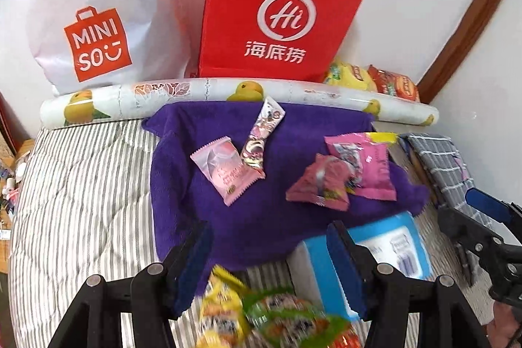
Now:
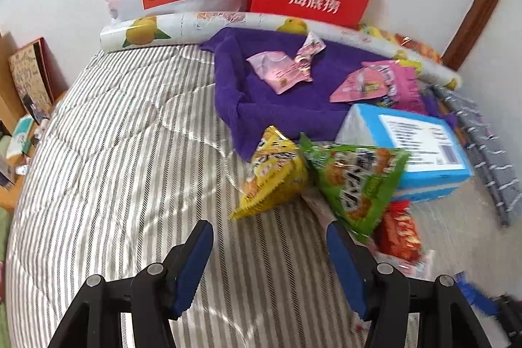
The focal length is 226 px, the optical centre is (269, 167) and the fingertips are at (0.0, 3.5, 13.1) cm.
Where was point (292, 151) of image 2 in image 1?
[235, 317]
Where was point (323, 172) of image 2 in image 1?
[264, 330]
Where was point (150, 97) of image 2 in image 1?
[96, 210]
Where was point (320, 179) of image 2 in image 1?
[263, 331]
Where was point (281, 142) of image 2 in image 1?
[226, 293]
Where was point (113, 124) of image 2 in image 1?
[70, 246]
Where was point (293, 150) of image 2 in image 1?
[236, 309]
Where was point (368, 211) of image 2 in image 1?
out of view
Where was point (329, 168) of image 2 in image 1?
[270, 327]
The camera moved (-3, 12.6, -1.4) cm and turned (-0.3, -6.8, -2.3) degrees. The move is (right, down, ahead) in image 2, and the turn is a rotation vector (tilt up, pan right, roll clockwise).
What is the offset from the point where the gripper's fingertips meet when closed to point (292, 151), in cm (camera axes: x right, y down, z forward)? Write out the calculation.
Match in image 1: (235, 317)
Lens distortion: too large to triangulate
Depth: about 16.3 cm
Right of the camera = (x - centre x) * depth / focal length = (292 - 269) * 16.3 / 226 = 1.7 cm
Down from the camera = (y - centre y) * depth / focal length = (151 - 167) * 16.3 / 226 = -1.2 cm
Offset = (right, down, depth) - fingertips = (1.7, -1.2, 16.3) - (0.0, 3.5, 13.1) = (1.7, -4.7, 3.2) cm
Between the fingers? no
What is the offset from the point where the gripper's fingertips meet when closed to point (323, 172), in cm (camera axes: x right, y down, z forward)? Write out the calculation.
Match in image 1: (264, 330)
Lens distortion: too large to triangulate
Depth: about 15.8 cm
Right of the camera = (x - centre x) * depth / focal length = (323 - 269) * 15.8 / 226 = 3.8 cm
Down from the camera = (y - centre y) * depth / focal length = (172 - 167) * 15.8 / 226 = 0.3 cm
Offset = (right, down, depth) - fingertips = (3.8, 0.3, 15.8) - (0.0, 3.5, 13.1) = (3.8, -3.2, 2.7) cm
Between the fingers? no
